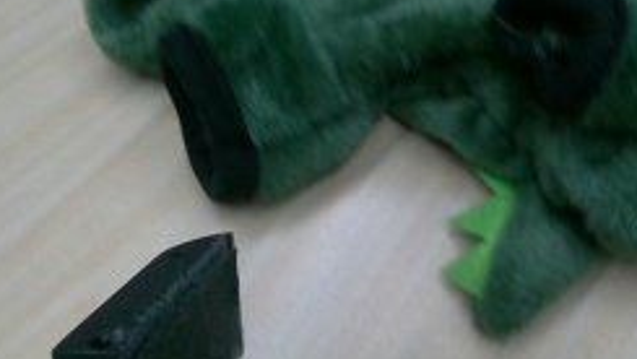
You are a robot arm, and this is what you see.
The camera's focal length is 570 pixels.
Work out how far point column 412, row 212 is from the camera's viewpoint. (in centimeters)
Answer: 16.9 centimeters
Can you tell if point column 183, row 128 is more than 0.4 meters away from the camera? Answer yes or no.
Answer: No
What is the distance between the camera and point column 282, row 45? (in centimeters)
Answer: 16.7 centimeters
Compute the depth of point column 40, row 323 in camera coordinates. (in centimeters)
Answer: 16.3 centimeters
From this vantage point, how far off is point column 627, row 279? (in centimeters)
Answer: 14.7 centimeters
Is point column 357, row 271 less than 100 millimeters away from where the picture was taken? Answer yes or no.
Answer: No
